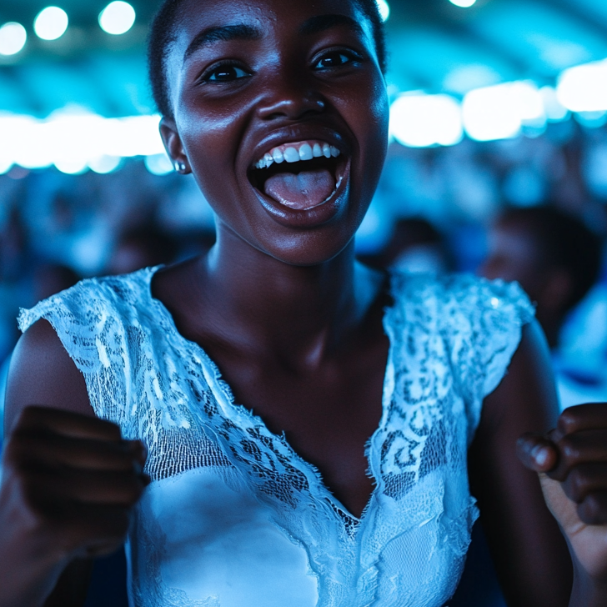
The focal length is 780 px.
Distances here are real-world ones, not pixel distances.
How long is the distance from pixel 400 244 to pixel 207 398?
269 centimetres

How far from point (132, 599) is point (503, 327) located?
683mm

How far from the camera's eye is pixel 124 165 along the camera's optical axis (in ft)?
42.5

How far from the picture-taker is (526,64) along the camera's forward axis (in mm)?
14380

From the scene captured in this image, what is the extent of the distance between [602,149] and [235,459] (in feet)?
26.4

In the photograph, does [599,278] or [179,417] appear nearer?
[179,417]

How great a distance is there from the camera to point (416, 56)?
15283mm

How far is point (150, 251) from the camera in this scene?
301cm

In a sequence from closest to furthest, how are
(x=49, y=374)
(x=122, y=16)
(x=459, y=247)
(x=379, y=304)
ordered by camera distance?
(x=49, y=374) < (x=379, y=304) < (x=459, y=247) < (x=122, y=16)

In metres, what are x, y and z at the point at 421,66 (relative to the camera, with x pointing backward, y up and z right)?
(-15.56, 4.74, 2.35)

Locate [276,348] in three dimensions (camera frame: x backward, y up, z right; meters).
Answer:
(-1.18, -0.07, -0.04)

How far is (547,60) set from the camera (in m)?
14.2

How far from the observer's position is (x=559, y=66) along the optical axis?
46.3ft

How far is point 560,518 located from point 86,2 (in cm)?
1437

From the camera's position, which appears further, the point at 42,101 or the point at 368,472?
the point at 42,101

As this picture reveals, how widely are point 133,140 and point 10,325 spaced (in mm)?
13856

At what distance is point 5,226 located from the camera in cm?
621

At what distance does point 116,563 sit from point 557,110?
14028 mm

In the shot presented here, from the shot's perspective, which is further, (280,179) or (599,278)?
(599,278)

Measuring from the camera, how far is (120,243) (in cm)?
313

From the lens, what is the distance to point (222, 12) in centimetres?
103

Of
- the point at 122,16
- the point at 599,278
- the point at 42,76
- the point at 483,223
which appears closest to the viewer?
the point at 599,278

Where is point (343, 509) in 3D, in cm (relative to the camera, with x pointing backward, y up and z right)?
(-102, -27, 5)
